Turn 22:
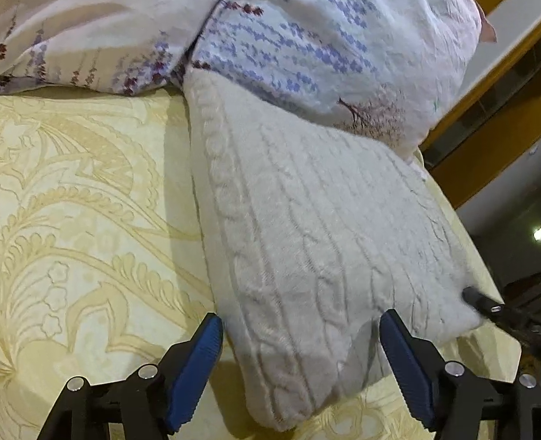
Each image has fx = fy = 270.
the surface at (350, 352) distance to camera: 110 mm
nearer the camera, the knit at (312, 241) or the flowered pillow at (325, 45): the knit
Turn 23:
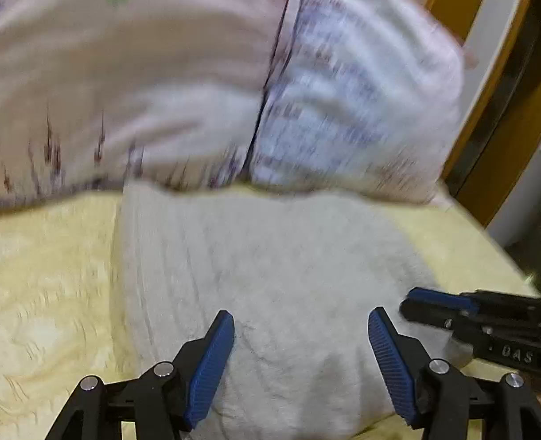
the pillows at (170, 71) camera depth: 228 mm
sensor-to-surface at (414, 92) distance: 336 mm
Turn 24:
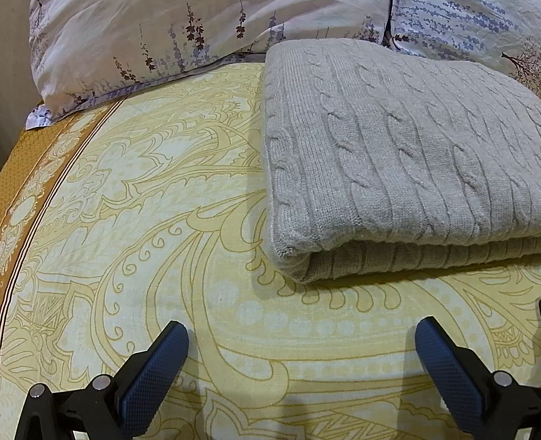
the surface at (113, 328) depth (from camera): 107 mm
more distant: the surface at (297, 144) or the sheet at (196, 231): the sheet at (196, 231)
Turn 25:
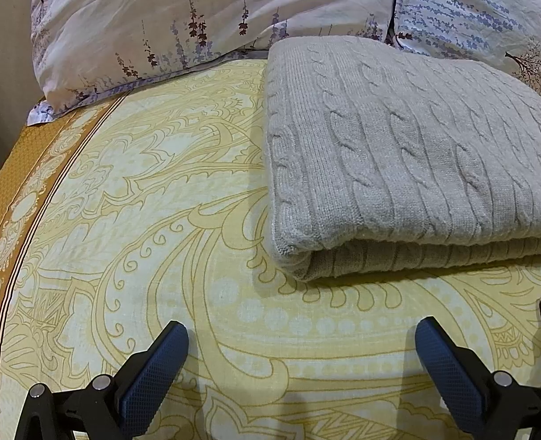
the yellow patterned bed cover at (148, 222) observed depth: 143 mm
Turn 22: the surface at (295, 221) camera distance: 138 mm
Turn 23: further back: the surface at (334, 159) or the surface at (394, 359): the surface at (334, 159)
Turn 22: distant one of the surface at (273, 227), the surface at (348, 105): the surface at (348, 105)
